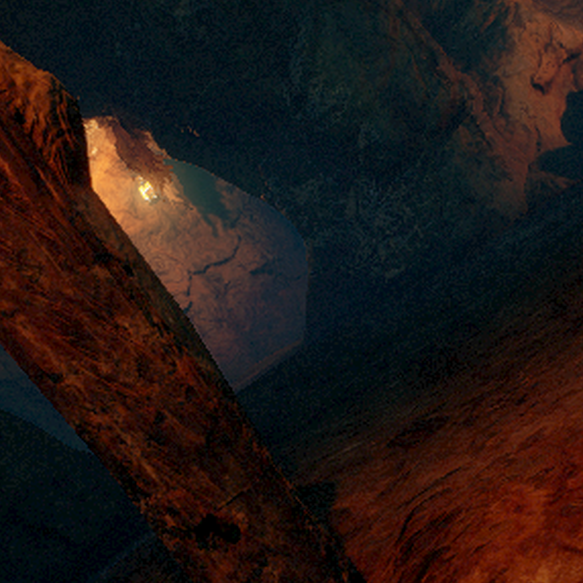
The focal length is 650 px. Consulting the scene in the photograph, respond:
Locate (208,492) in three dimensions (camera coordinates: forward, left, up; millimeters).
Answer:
(1265, 154, -396)

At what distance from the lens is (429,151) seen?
25.0 ft

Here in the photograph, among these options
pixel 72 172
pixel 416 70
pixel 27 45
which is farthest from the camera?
pixel 27 45

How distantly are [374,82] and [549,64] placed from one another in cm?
255

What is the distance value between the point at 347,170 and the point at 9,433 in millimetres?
5255

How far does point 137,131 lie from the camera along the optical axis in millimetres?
10644

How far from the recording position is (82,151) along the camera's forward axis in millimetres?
1596

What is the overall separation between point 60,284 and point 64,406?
0.22m

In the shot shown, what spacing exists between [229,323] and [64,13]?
783 centimetres

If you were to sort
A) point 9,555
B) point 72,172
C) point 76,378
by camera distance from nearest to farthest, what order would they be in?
point 76,378
point 72,172
point 9,555

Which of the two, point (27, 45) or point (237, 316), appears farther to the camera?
point (237, 316)

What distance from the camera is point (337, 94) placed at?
7.63 meters

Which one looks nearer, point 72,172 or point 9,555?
point 72,172

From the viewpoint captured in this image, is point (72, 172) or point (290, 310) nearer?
point (72, 172)

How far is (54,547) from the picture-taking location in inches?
181

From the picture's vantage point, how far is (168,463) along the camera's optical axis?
4.13 ft

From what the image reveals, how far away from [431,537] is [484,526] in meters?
0.23

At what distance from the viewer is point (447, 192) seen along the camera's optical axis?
24.2 feet

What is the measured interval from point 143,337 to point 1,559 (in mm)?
4055

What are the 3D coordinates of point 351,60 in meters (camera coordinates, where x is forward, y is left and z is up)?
(7.56, -0.73, 2.48)

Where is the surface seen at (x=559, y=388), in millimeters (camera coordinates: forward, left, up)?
(1962, -862, -311)

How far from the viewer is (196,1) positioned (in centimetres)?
764

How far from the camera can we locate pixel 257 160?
32.9 ft
